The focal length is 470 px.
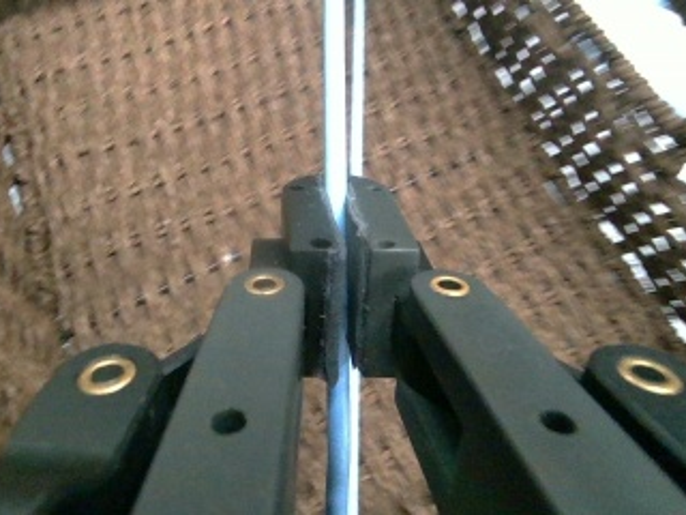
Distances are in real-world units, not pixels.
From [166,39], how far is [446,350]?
23.6cm

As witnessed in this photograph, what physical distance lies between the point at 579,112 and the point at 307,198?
17.4 cm

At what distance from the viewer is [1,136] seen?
0.193 metres

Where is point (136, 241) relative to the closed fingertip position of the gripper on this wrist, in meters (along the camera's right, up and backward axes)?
(-0.085, 0.002, -0.088)

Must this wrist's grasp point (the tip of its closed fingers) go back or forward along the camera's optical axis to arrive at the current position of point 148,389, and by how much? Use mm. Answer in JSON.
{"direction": "back", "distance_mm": 49}

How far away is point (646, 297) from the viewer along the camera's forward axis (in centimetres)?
23.1

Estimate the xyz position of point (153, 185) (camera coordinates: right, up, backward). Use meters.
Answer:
(-0.087, 0.033, -0.206)

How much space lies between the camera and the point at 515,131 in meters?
0.256

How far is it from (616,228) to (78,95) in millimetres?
266

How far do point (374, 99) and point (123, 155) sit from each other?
0.129 m

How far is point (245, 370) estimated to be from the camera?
60mm

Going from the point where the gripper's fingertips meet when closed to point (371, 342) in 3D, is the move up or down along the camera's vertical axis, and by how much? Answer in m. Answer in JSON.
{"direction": "down", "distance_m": 0.021}

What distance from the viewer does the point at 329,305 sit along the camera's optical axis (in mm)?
89

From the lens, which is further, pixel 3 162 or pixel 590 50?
pixel 590 50

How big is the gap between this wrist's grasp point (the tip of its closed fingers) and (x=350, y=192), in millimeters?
14

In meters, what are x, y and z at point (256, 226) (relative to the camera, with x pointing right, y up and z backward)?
(-0.040, 0.014, -0.210)

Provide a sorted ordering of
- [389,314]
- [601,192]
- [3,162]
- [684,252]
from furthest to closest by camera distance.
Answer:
1. [601,192]
2. [684,252]
3. [3,162]
4. [389,314]

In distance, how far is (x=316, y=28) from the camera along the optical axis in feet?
0.837

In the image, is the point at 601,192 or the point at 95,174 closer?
the point at 95,174

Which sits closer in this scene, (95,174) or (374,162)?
(95,174)

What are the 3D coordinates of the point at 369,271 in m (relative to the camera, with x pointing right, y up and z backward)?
(0.005, -0.003, -0.087)

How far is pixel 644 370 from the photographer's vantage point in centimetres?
6.7

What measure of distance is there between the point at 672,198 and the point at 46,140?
0.898 ft

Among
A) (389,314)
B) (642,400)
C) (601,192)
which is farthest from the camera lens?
(601,192)

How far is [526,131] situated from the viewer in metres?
0.256

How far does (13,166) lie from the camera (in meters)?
0.194
